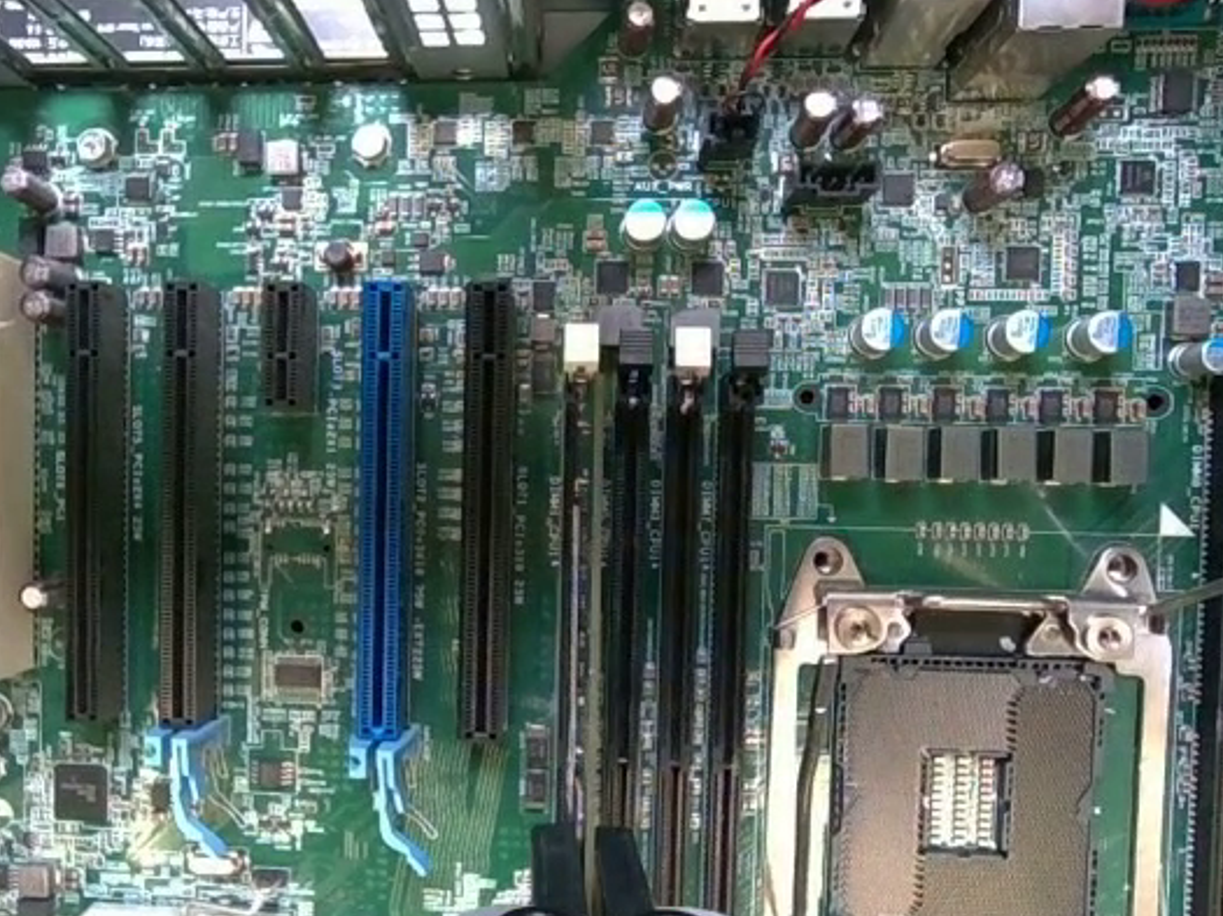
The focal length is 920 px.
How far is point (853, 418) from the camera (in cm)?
18.1
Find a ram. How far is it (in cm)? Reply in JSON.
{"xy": [576, 639], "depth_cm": 18.6}
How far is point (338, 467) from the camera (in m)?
0.191
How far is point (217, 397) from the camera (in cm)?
19.0
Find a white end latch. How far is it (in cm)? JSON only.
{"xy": [581, 350], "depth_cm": 16.7}
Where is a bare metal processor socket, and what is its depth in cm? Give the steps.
Location: (967, 754)
Endpoints: (766, 776), (1169, 793)
Size in the image = √((1169 - 766)² + (793 - 776)²) = 403 px
Physical size ≈ 7.8 cm
Distance from the camera = focal length × physical size / size in the image = 920 × 7.8 / 403 = 17.8 cm
